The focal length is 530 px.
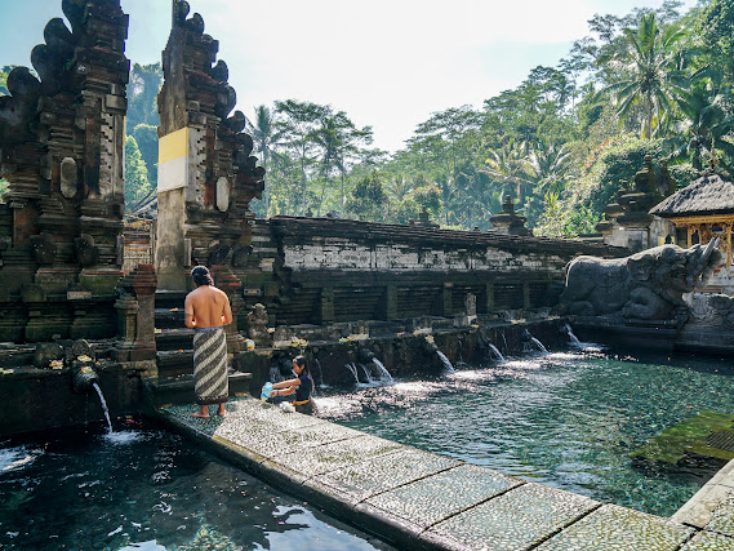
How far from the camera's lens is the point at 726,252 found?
17.7 m

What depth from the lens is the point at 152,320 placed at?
6.78 m

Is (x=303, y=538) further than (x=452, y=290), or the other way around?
(x=452, y=290)

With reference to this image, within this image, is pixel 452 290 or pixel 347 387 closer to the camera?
pixel 347 387

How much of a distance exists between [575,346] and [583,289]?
195 cm

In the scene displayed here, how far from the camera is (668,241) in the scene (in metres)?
20.5

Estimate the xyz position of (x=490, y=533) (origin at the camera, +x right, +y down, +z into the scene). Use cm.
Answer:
(70, 146, 298)

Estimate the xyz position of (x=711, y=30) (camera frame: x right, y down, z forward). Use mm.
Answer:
(18843, -13405, 28528)

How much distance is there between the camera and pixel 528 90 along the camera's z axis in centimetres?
5389

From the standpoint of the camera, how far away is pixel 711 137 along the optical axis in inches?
1074

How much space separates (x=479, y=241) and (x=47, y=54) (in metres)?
10.9

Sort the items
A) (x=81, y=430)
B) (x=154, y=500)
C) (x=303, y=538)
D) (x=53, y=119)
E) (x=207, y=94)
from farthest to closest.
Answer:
(x=207, y=94) → (x=53, y=119) → (x=81, y=430) → (x=154, y=500) → (x=303, y=538)

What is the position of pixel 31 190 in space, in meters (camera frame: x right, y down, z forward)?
(-4.53, -1.15, 7.34)

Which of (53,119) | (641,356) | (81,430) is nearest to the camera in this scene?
(81,430)

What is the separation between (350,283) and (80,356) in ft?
19.9

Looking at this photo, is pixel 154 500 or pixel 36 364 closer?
pixel 154 500

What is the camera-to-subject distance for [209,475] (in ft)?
14.9

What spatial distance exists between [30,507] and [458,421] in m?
5.19

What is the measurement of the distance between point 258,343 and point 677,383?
7834 millimetres

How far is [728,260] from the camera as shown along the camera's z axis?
17.8m

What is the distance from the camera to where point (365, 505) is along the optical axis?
11.2ft

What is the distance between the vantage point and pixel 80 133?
24.9 ft

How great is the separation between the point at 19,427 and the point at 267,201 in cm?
4817
